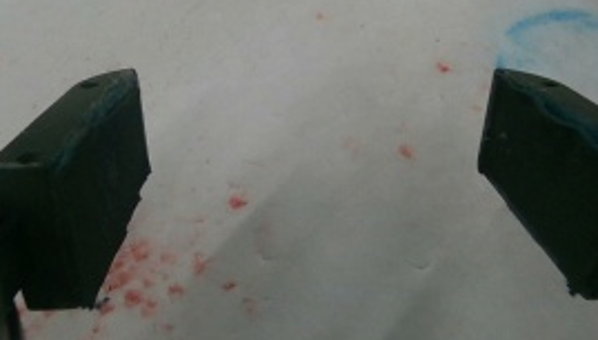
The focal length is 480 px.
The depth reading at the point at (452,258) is 0.115 m.
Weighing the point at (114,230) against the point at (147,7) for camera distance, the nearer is the point at (114,230).
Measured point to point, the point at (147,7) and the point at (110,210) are 0.098 m apart.
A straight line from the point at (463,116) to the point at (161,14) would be 0.102 m long.
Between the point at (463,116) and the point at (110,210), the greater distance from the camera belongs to the point at (463,116).
